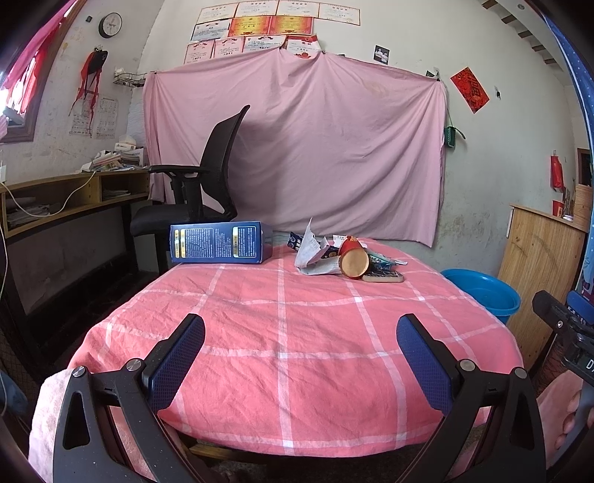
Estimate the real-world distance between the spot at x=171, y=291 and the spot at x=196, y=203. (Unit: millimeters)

535 millimeters.

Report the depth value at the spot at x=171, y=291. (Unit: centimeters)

27.8 centimeters.

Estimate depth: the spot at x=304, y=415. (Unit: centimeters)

14.6 centimeters.

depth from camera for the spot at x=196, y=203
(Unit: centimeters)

73.2 centimeters.

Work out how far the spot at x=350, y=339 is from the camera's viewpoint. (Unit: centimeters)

22.0 centimeters.

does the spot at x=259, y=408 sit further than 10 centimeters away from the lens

Yes.

